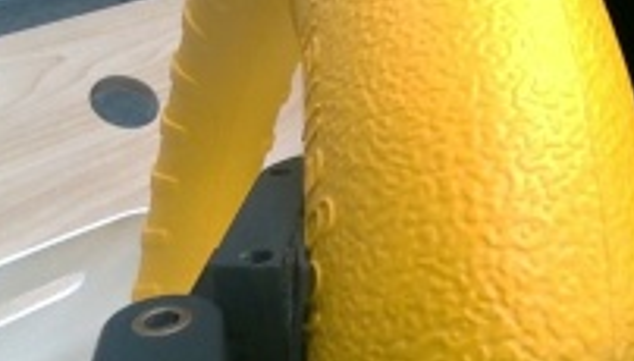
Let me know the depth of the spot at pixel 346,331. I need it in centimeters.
Approx. 7.3 cm
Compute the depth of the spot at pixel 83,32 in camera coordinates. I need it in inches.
Approx. 22.3 in
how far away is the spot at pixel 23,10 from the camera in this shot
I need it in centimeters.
Approx. 142.2 cm
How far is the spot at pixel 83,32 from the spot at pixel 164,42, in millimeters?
Approx. 61 mm
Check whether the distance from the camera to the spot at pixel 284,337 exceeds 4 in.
No
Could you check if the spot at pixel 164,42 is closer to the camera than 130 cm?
Yes
